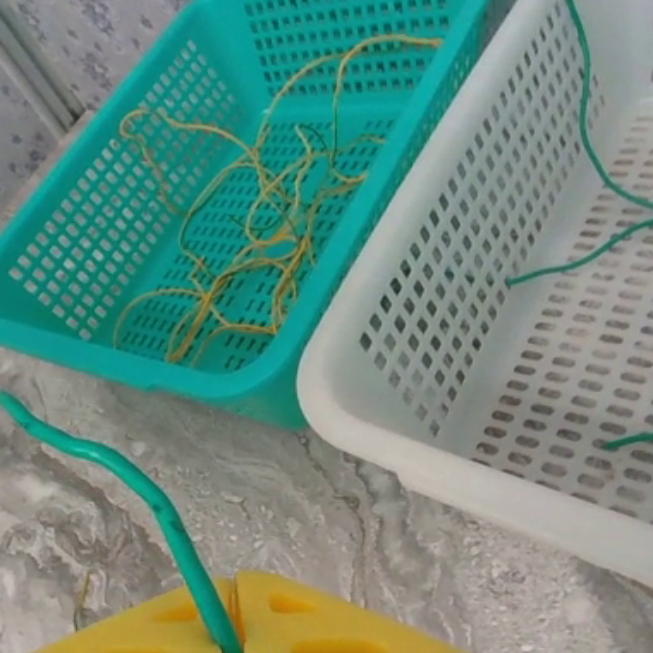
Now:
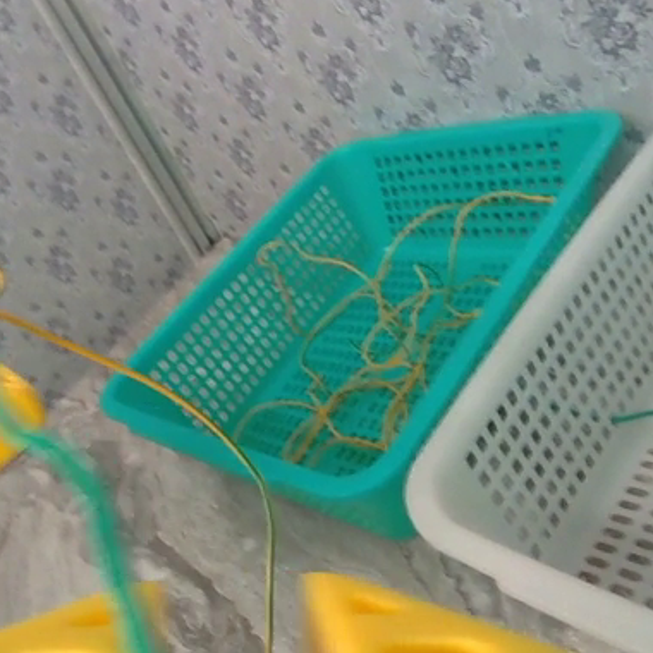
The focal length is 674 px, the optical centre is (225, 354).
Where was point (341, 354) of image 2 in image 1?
[222, 233]
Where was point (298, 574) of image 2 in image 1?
[193, 475]
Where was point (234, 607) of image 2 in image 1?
[129, 516]
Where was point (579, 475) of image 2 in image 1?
[475, 343]
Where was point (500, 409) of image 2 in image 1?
[394, 283]
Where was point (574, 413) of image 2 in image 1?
[469, 278]
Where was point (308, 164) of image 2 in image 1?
[171, 15]
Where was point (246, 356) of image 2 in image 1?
[119, 243]
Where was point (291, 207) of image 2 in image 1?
[155, 68]
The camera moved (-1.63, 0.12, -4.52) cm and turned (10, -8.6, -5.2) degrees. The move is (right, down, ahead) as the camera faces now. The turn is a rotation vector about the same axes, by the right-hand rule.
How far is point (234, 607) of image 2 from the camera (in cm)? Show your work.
Match in image 1: (129, 516)
Lens distortion: small
With the camera's turn undone = (129, 516) rotated by (-10, 8.6, 5.2) degrees = (208, 639)
Parallax in y = 639 - 607 = 32 px
Pixels from centre = 639 - 354 = 285 px
Depth = (focal length * move down - pixels from centre * move ahead) / parallax = (674 * 0.12 - 285 * (-4.52)) / 32 = (80.88 - (-1288.2)) / 32 = 1369.08 / 32 = 42.8 cm
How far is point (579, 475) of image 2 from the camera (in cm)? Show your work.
Match in image 1: (475, 343)
Lens distortion: small
With the camera's turn undone = (475, 343) rotated by (-10, 8.6, 5.2) degrees = (598, 495)
Parallax in y = 495 - 475 = 20 px
Pixels from centre = 495 - 354 = 141 px
Depth = (focal length * move down - pixels from centre * move ahead) / parallax = (674 * 0.12 - 141 * (-4.52)) / 20 = (80.88 - (-637.32)) / 20 = 718.2 / 20 = 35.9 cm
